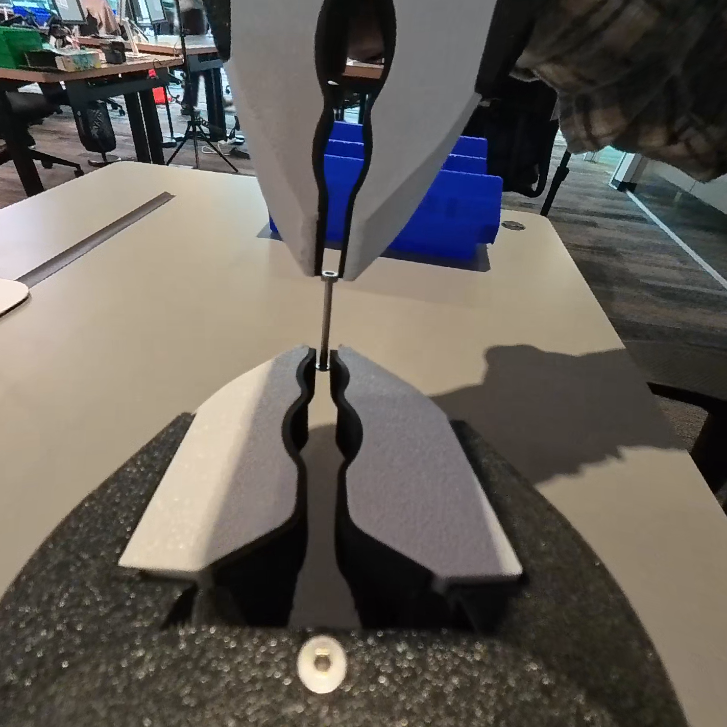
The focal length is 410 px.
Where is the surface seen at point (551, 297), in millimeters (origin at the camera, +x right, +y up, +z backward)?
(205, 73, -484)

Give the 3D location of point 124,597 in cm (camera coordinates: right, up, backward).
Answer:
(-3.5, -3.4, -5.5)

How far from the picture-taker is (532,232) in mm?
648

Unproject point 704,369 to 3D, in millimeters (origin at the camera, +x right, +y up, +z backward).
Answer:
(361, -7, -477)

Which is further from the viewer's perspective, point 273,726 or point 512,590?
point 512,590

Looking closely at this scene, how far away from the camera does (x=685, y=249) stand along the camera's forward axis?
2.822 m

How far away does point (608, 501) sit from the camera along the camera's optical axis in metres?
0.271

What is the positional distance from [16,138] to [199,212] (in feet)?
7.181

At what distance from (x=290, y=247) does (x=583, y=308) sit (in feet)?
1.425

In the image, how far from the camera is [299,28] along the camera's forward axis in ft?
0.324

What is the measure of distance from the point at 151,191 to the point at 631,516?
71.2 centimetres

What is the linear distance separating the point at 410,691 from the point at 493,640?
16 millimetres

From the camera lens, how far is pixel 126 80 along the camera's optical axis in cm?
223.3

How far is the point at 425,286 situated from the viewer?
1.556 ft

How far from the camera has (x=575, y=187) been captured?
3777 millimetres

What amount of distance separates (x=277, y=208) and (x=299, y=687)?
11.0cm

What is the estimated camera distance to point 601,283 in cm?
228.0

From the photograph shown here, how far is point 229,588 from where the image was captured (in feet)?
0.201

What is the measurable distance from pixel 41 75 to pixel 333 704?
245.5cm
